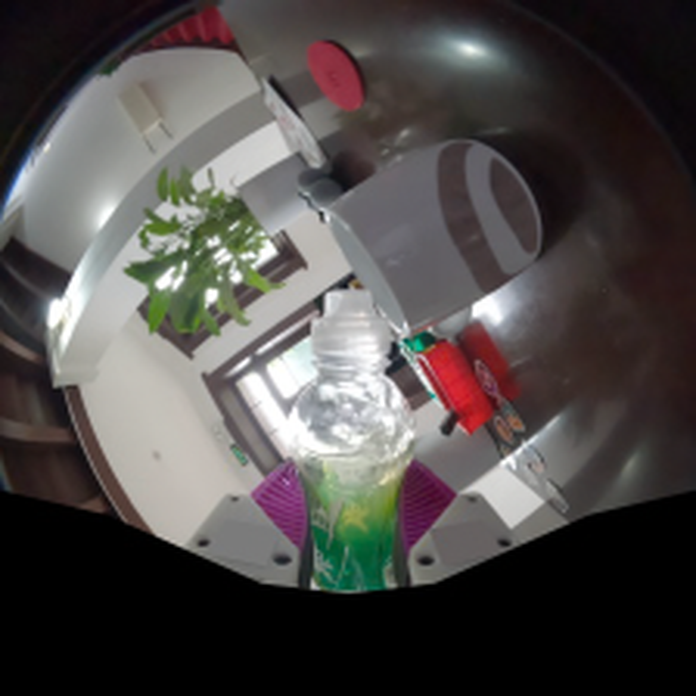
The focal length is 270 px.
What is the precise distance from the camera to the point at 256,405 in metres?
4.254

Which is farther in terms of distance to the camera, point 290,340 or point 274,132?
point 290,340

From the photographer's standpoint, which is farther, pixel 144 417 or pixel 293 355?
pixel 293 355

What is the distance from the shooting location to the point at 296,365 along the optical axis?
4.190 meters

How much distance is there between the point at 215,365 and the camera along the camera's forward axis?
4272 millimetres

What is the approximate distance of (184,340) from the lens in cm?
379.2

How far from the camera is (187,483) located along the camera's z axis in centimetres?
267.4

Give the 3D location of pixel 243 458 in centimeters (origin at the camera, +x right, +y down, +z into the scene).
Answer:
(-177.3, 187.3, 403.3)

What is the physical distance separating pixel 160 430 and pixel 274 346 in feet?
7.127

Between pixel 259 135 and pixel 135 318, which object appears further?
pixel 135 318

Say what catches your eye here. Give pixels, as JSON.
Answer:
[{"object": "clear plastic bottle", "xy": [343, 421]}, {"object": "leafy green plant", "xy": [197, 256]}]

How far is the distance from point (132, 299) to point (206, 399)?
9.808ft

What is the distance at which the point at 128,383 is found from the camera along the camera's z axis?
8.278ft

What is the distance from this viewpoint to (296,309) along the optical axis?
13.114 feet

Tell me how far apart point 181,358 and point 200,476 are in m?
1.993

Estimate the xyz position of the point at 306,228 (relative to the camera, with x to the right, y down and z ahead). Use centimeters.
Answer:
(-67.5, -182.6, 388.9)

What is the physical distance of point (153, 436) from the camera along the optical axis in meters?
2.553

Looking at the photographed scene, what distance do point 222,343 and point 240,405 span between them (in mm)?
1071
